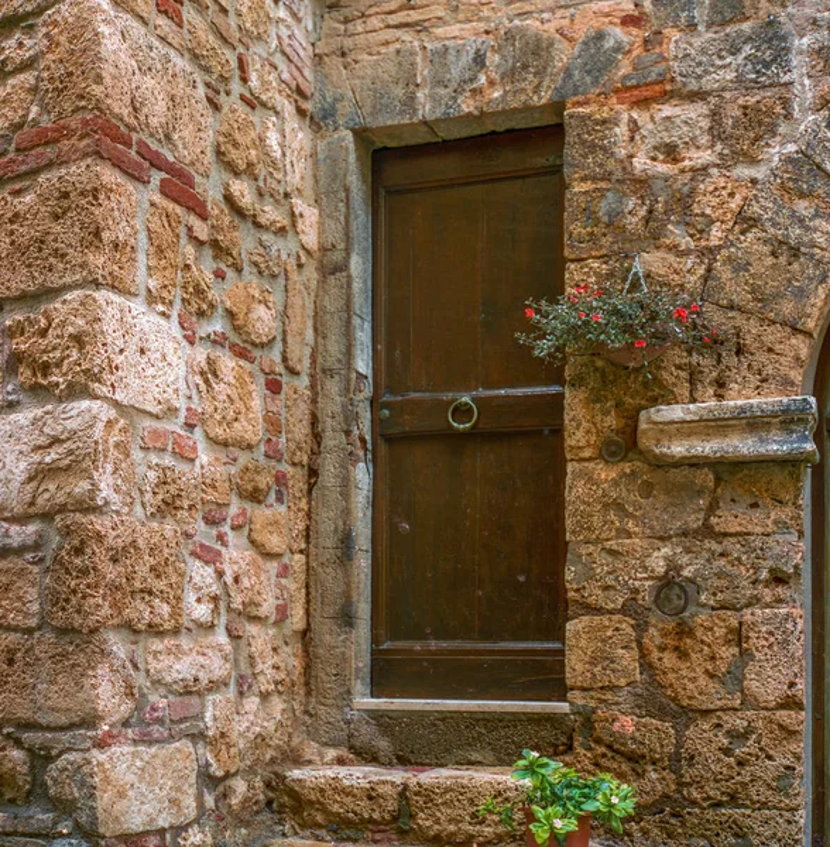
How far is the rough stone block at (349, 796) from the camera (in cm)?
369.5
